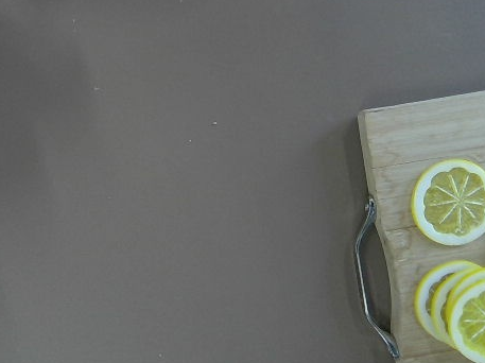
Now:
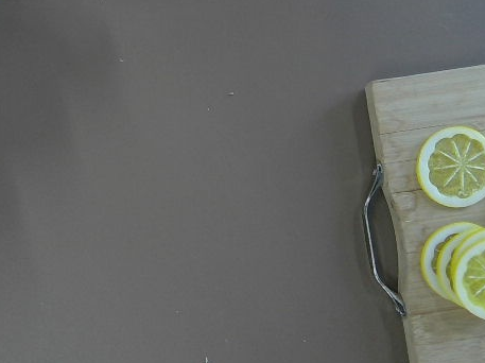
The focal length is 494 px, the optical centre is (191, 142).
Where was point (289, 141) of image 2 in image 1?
[276, 174]
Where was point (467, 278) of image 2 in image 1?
[463, 322]
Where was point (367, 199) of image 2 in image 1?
[359, 235]
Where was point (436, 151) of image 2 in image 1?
[432, 186]
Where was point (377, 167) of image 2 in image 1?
[369, 202]
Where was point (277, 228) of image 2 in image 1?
[264, 266]
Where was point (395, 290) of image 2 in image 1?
[387, 330]
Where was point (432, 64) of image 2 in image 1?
[429, 89]
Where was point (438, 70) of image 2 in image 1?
[436, 96]
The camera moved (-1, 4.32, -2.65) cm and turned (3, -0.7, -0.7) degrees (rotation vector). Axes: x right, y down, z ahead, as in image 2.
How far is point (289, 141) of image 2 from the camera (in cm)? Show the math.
Match in image 1: (276, 174)
Lens distortion: small
With the camera's turn undone = (276, 174) rotated by (-3, 0.7, 0.7) degrees = (282, 201)
Parallax in y = 201 - 141 = 60 px
Pixels from centre = 201 - 142 = 59 px
Depth = (focal length × move down - pixels from centre × move ahead) / parallax = (494 × 4.32 - 59 × (-2.65)) / 60 = (2134.08 - (-156.35)) / 60 = 2290.43 / 60 = 38.2 cm
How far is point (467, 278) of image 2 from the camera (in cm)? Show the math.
Match in image 1: (463, 322)
Lens distortion: small
With the camera's turn undone = (463, 322) rotated by (-3, 0.7, 0.7) degrees = (474, 357)
Parallax in y = 357 - 278 = 79 px
Pixels from centre = 357 - 142 = 215 px
Depth = (focal length × move down - pixels from centre × move ahead) / parallax = (494 × 4.32 - 215 × (-2.65)) / 79 = (2134.08 - (-569.75)) / 79 = 2703.83 / 79 = 34.2 cm
